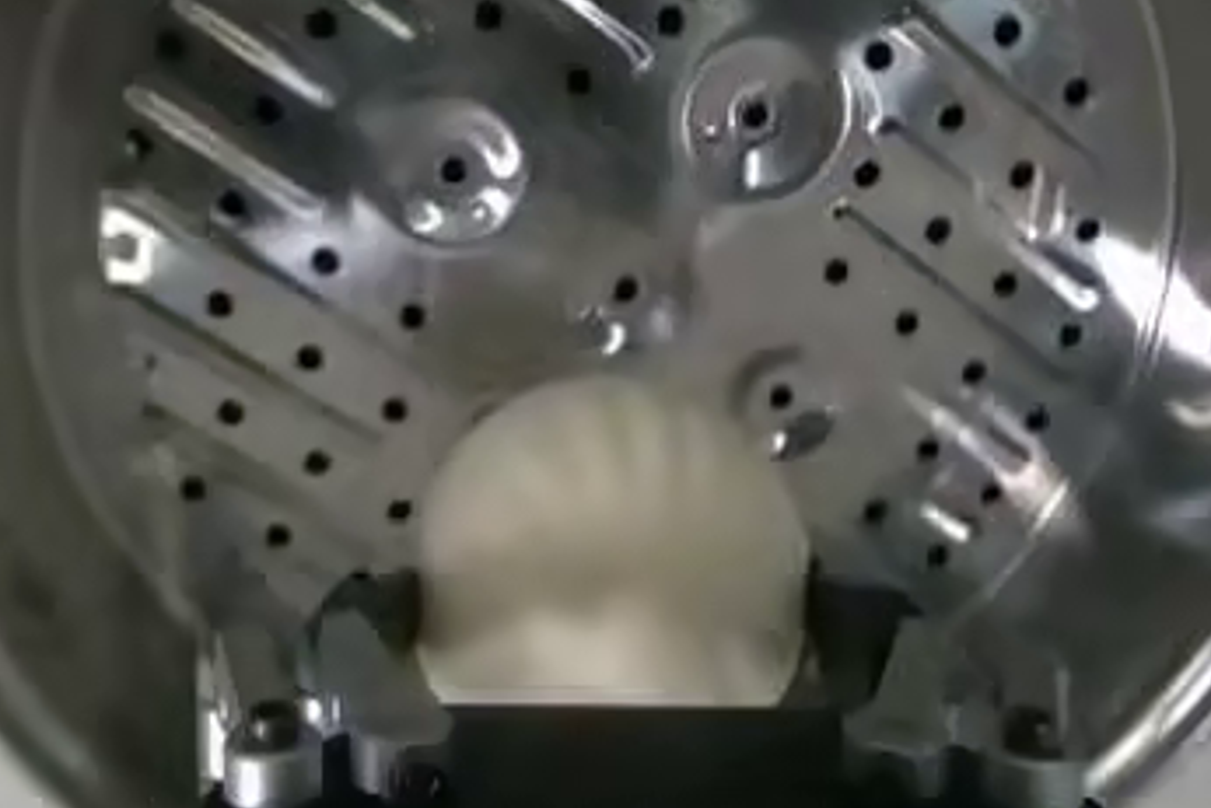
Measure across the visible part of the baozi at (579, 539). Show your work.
Physical size ≈ 7.8 cm
Opposite edges: (420, 536), (805, 544)
Apparent size = √((805 − 420)² + (544 − 536)²) = 385 px
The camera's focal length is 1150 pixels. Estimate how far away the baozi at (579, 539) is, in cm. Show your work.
Distance = focal length × physical size ÷ apparent size = 1150 × 7.8 ÷ 385 = 23.3 cm
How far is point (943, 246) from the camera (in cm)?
28.5
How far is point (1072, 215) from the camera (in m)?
0.29
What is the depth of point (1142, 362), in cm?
29.2
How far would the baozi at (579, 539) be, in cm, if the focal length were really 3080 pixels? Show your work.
Distance = focal length × physical size ÷ apparent size = 3080 × 7.8 ÷ 385 = 62.4 cm
